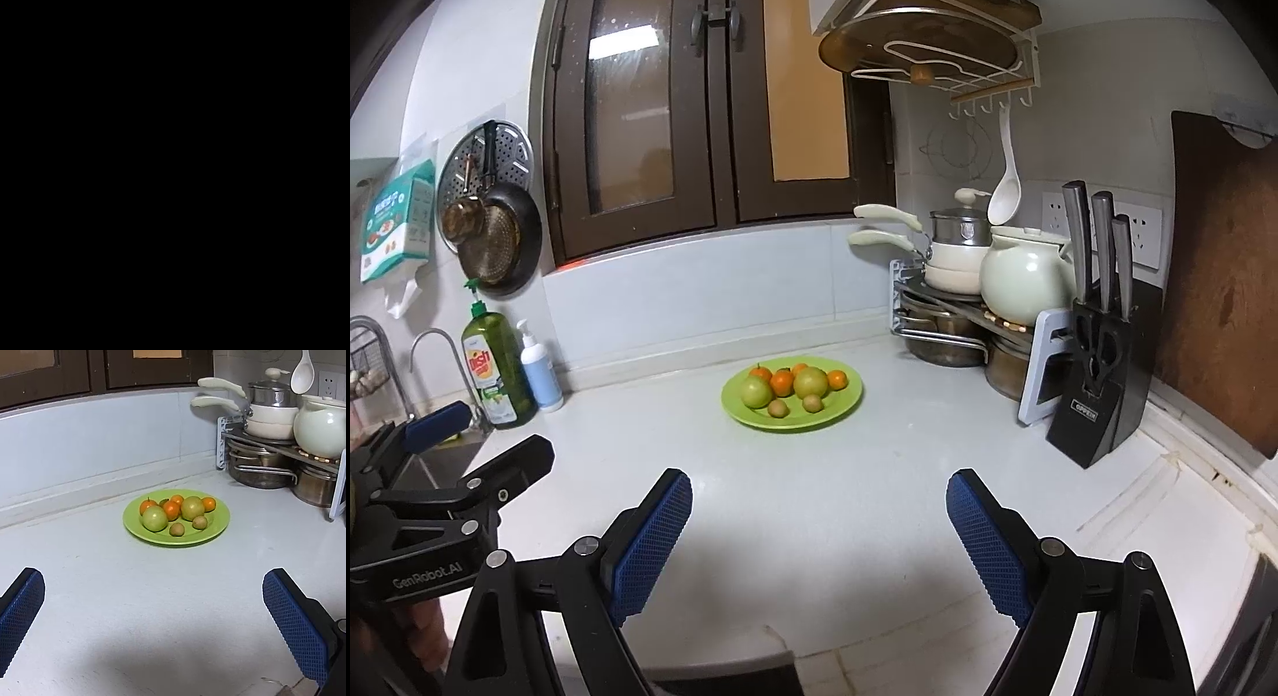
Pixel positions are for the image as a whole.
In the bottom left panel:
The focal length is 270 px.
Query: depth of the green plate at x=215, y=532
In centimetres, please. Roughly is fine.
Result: It's roughly 49 cm from the lens.
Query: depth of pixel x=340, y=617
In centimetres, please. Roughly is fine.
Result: It's roughly 32 cm from the lens.
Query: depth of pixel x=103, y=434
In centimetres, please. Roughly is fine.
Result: It's roughly 59 cm from the lens.
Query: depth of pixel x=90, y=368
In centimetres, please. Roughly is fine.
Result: It's roughly 55 cm from the lens.
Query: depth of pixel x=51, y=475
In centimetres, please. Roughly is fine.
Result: It's roughly 56 cm from the lens.
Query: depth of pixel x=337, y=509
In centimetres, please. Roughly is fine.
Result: It's roughly 50 cm from the lens.
